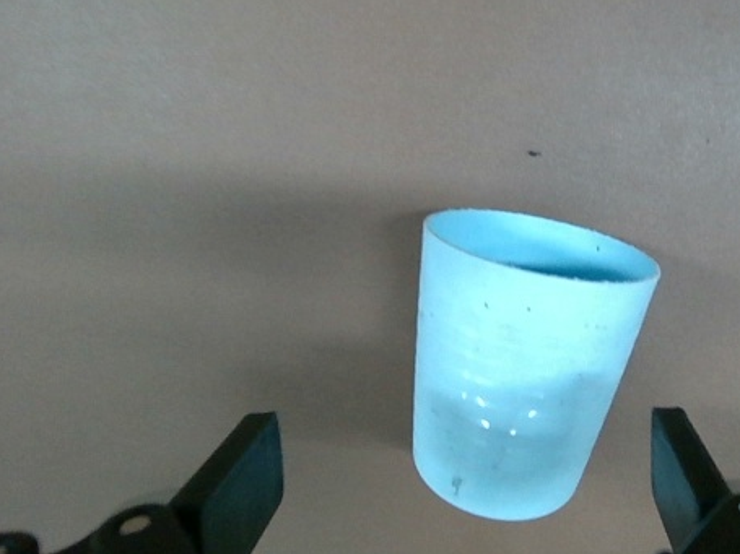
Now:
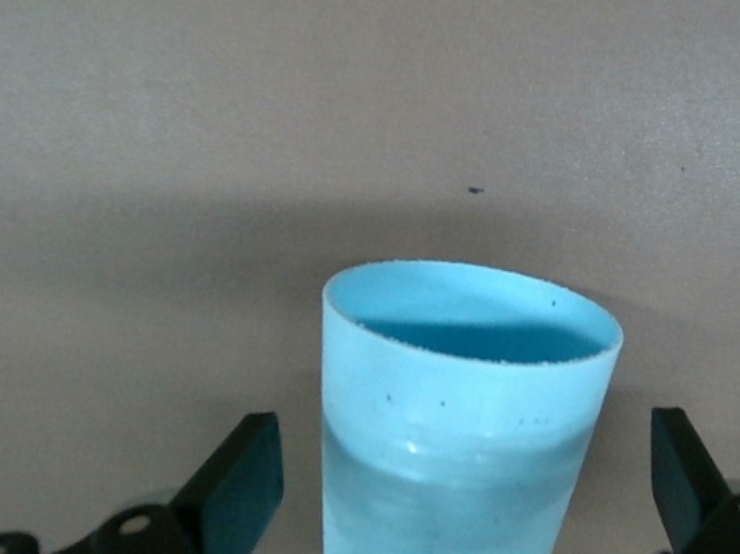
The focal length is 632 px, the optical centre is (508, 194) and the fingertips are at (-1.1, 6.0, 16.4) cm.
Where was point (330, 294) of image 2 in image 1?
[430, 229]
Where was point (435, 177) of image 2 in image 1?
[500, 142]
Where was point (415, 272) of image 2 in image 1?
[484, 220]
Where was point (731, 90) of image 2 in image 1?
out of view
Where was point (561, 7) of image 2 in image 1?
[611, 1]
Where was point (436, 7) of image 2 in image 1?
out of view
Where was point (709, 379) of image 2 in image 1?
[723, 316]
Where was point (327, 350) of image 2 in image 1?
[429, 271]
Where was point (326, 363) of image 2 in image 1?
[425, 283]
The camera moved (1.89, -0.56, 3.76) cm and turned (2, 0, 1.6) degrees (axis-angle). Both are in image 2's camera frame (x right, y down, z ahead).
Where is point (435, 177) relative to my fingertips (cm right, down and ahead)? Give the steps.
In image 1: (500, 142)
Lens distortion: small
Without the rotation = (500, 142) rotated by (-2, 0, -1.6) degrees = (499, 164)
Shift in x = 499 - 435 = 64 px
Pixels from centre = 499 - 508 = -9 px
Depth = (focal length * move right - pixels from centre * move ahead) / shift = (632 * 1.89 - (-9) * 3.76) / 64 = (1194.48 - (-33.84)) / 64 = 1228.32 / 64 = 19.2 cm
Right of the camera = (x - centre x) * depth / focal length = (435 - 508) * 19.2 / 632 = -2.2 cm
Down from the camera = (y - centre y) * depth / focal length = (177 - 194) * 19.2 / 632 = -0.5 cm
Offset = (right, down, depth) - fingertips = (-2.2, -0.5, 19.2) - (-1.1, 6.0, 16.4) = (-1.1, -6.5, 2.8) cm
Between the fingers? no
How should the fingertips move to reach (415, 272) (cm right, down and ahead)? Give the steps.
In image 1: (484, 220)
Lens distortion: small
Without the rotation = (484, 220) rotated by (-2, 0, -1.6) degrees = (485, 243)
Shift in x = 485 - 415 = 70 px
Pixels from centre = 485 - 508 = -23 px
Depth = (focal length * move right - pixels from centre * move ahead) / shift = (632 * 1.89 - (-23) * 3.76) / 70 = (1194.48 - (-86.48)) / 70 = 1280.96 / 70 = 18.3 cm
Right of the camera = (x - centre x) * depth / focal length = (415 - 508) * 18.3 / 632 = -2.7 cm
Down from the camera = (y - centre y) * depth / focal length = (272 - 194) * 18.3 / 632 = 2.3 cm
Offset = (right, down, depth) - fingertips = (-2.7, 2.3, 18.3) - (-1.1, 6.0, 16.4) = (-1.6, -3.7, 1.9) cm
Between the fingers? no
